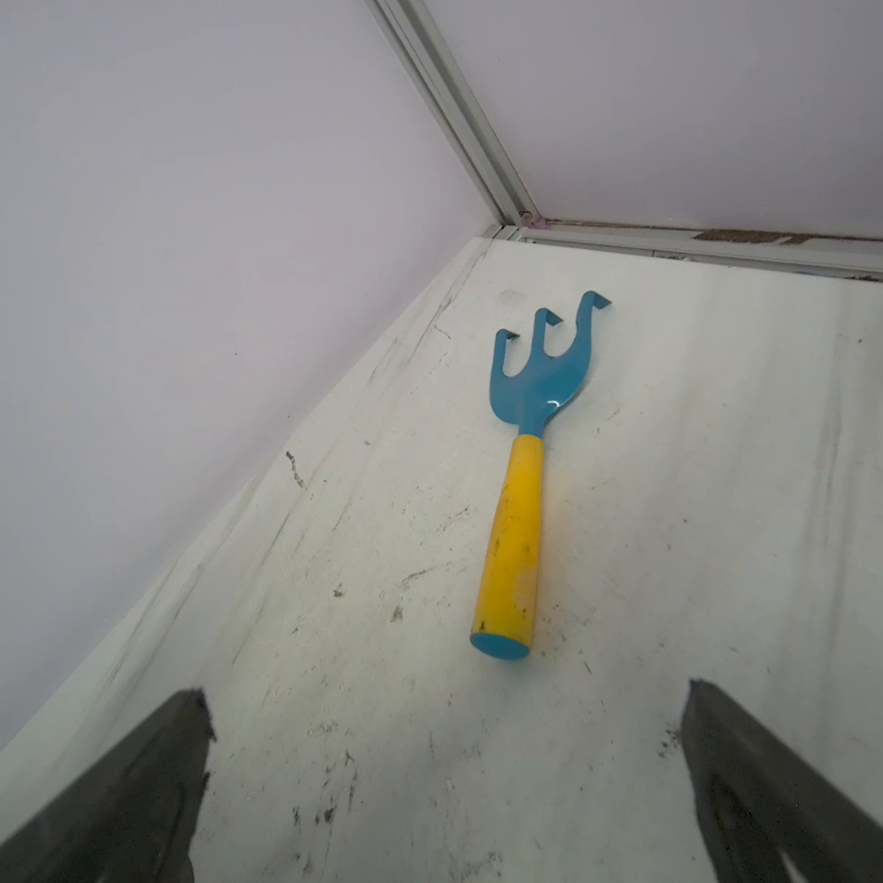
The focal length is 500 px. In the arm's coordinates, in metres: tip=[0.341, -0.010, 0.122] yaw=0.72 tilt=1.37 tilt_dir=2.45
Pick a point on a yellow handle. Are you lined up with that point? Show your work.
Yellow handle: pixel (502, 627)
Spot straight below the gripper: (657, 838)
Offset right in the picture ≈ -0.033 m
Offset up in the picture ≈ 0.064 m
Picture right, in the arm's axes = (cos(yaw), sin(yaw)) = (cos(0.72), sin(0.72)) = (0.752, 0.659)
Picture up, in the arm's axes = (-sin(yaw), cos(yaw)) = (-0.659, 0.752)
Move = offset right × picture right + offset up × picture up = -0.033 × (0.752, 0.659) + 0.064 × (-0.659, 0.752) = (-0.067, 0.026) m
Goal = tip + move = (0.341, -0.010) + (-0.067, 0.026) = (0.274, 0.016) m
Distance to move = √((-0.067)² + 0.026²) = 0.072 m
Lined up (within 0.02 m)? 0.072 ≥ 0.02, so no
